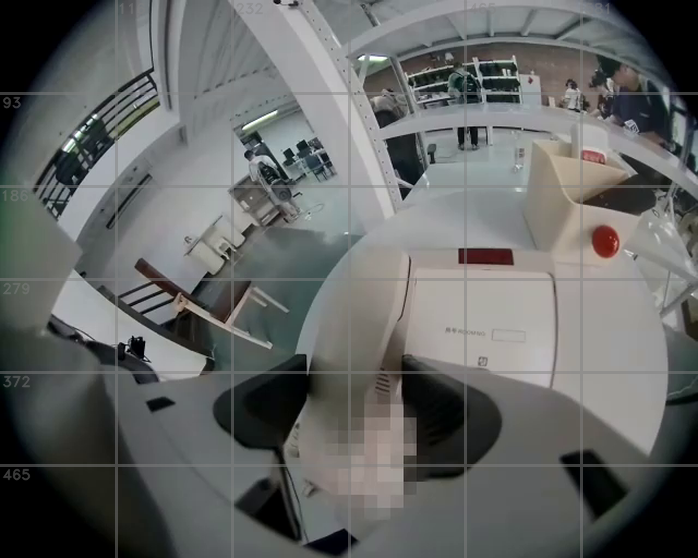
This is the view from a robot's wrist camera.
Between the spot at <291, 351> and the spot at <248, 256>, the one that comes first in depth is the spot at <291, 351>.
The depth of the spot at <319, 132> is 658mm.
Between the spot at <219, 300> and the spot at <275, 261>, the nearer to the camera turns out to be the spot at <219, 300>.
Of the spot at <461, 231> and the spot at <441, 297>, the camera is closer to the spot at <441, 297>.
